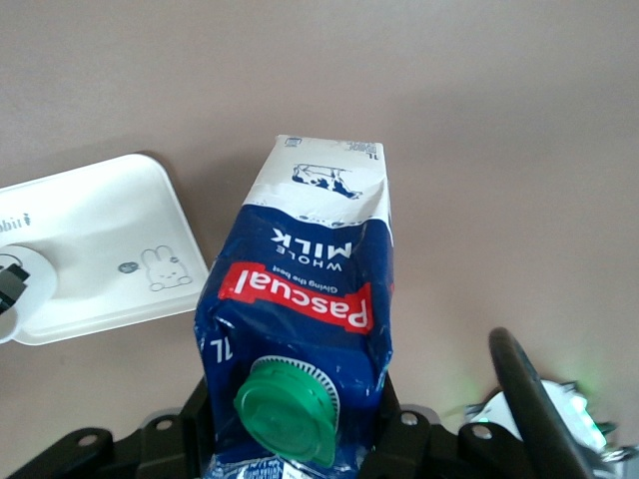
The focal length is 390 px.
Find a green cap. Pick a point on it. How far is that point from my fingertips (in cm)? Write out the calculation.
Where the fingertips would meet: at (296, 381), depth ≈ 16.4 cm
Green cap: at (285, 408), depth ≈ 10.7 cm
Forward = object depth - fingertip depth = 10.7 - 16.4 = -5.7 cm
Right of the fingertips ≈ 0.1 cm
Down from the fingertips ≈ -1.3 cm
Total distance = √(forward² + right² + down²) = √((-5.7)² + 0.1² + (-1.3)²) = 5.8 cm
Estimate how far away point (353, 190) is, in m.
0.18
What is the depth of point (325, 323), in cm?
11.6
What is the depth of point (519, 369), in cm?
10.6
